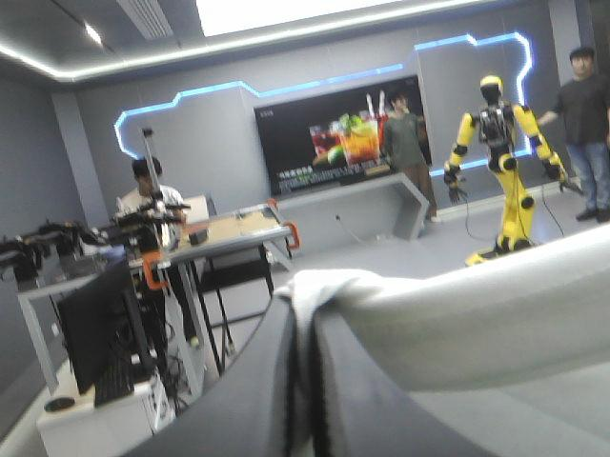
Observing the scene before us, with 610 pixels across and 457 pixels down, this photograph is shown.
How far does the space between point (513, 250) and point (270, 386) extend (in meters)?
3.667

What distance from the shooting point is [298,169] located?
4.713m

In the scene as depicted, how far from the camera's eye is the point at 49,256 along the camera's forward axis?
2.742 metres

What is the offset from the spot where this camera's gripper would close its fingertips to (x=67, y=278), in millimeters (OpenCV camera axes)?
(-1261, 365, 2441)

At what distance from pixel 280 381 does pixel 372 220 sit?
5.025 m

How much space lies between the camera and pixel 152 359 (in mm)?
2182

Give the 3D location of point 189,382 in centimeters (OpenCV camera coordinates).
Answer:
(-70.2, 111.5, 297.6)

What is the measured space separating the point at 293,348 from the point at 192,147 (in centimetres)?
468.7

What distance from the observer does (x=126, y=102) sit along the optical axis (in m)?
4.504

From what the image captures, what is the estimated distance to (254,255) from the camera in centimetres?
307.3

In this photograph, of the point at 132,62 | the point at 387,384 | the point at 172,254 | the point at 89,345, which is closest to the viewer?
the point at 387,384

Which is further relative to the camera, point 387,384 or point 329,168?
point 329,168

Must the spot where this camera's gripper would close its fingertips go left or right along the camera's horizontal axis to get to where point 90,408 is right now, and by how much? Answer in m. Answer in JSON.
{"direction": "left", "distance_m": 0.830}

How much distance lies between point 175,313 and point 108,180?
7.192 feet

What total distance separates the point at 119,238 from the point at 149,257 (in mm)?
312

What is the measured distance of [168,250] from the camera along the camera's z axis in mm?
2705

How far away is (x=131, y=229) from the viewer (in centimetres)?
274.1

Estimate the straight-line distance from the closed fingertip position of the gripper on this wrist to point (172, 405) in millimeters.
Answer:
2669

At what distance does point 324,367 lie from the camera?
0.084 metres

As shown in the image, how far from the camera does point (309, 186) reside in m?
4.738

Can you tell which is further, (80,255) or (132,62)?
(132,62)

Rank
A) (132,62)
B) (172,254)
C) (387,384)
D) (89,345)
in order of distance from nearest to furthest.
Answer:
1. (387,384)
2. (89,345)
3. (172,254)
4. (132,62)

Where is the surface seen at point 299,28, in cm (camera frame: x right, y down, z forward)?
(-1.2, -161.3, 430.2)

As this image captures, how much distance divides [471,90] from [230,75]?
2371 millimetres

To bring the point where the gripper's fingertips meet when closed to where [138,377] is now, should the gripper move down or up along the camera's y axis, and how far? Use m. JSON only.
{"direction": "down", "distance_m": 0.719}

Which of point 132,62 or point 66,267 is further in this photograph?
point 132,62

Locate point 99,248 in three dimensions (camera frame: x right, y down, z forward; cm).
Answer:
(-121.8, 26.0, 286.8)
